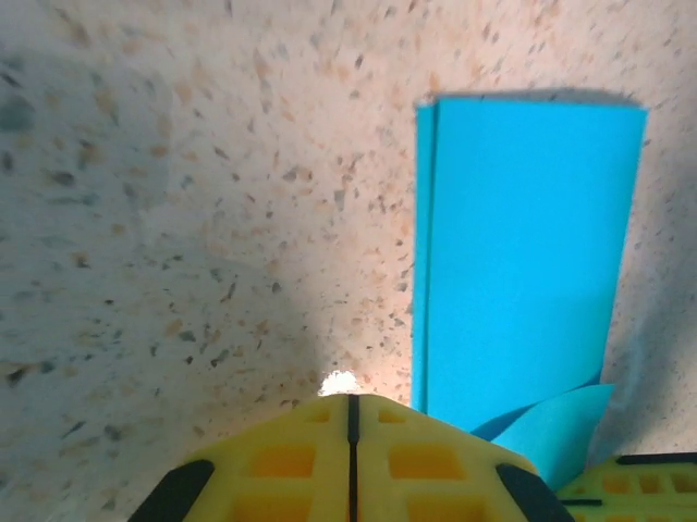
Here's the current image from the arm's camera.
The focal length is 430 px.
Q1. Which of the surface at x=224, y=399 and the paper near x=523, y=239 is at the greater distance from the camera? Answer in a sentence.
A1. My answer is the paper near x=523, y=239.

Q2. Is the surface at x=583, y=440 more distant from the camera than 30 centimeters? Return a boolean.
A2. False

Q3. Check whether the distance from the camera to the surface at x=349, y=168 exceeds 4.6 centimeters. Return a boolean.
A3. True

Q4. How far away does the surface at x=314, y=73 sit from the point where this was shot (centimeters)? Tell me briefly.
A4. Estimated at 8 centimeters.

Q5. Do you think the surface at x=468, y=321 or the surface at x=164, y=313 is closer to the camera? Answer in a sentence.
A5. The surface at x=164, y=313 is in front.

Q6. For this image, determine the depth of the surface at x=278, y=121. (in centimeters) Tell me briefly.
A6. Estimated at 8 centimeters.

